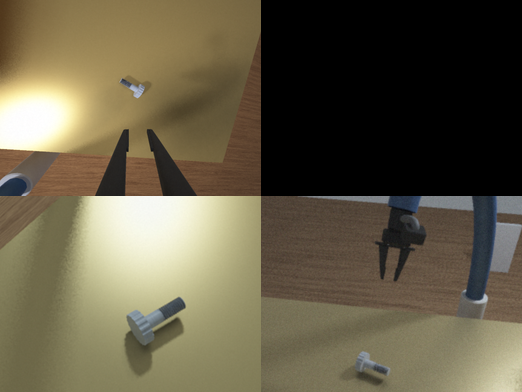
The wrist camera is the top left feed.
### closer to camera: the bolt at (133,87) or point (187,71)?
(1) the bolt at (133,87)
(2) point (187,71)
1

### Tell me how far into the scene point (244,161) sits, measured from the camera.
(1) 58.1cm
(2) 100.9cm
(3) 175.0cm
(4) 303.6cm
3

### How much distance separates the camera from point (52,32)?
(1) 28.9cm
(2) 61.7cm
1

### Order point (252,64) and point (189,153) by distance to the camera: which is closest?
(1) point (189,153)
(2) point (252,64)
1

